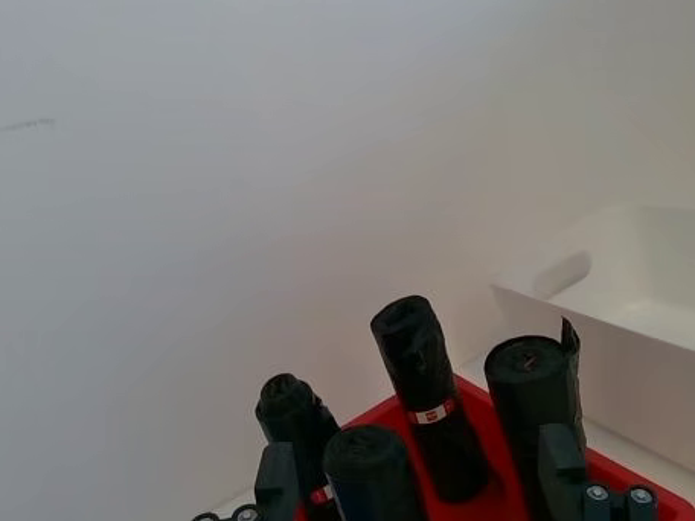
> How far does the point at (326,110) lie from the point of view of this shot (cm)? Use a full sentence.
From the look of it, the point at (326,110) is 52 cm from the camera.
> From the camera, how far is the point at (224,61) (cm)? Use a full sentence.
The range from the camera to the point at (224,61) is 48 cm.
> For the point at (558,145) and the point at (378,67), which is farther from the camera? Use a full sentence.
In this photo, of the point at (558,145) and the point at (378,67), the more distant one is the point at (558,145).
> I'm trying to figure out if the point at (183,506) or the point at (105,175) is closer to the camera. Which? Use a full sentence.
In the depth comparison of the point at (183,506) and the point at (105,175), the closer one is the point at (105,175).
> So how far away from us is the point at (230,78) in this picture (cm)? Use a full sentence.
The z-distance from the camera to the point at (230,78) is 48 cm.
